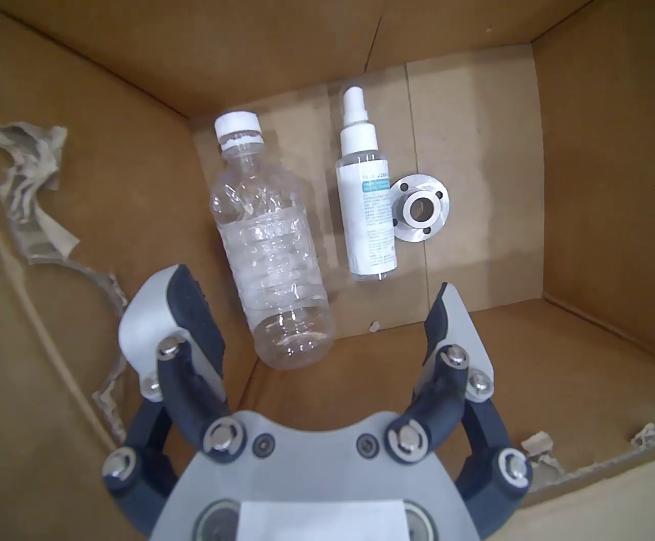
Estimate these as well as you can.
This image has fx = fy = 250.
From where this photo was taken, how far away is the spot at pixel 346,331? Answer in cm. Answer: Approximately 24.4 cm.
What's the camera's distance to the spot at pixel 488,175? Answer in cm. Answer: I'd estimate 20.2 cm.
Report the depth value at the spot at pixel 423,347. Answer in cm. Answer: Roughly 20.8 cm.
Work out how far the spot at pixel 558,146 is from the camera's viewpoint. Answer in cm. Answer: About 18.1 cm from the camera.
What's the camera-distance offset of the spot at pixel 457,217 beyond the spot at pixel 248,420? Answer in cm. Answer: My estimate is 14.9 cm.
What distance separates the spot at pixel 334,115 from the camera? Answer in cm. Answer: The camera is 19.1 cm from the spot at pixel 334,115.
